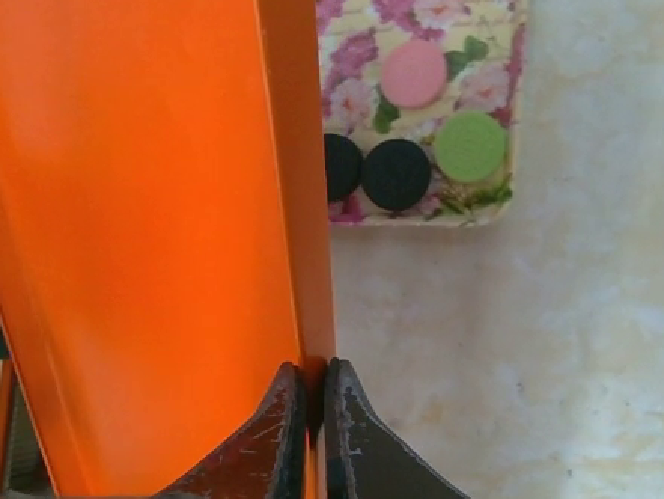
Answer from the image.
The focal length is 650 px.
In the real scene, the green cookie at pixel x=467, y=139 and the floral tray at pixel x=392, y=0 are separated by eleven centimetres, point to point.
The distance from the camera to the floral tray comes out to forty-four centimetres.
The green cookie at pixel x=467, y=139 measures four centimetres across.
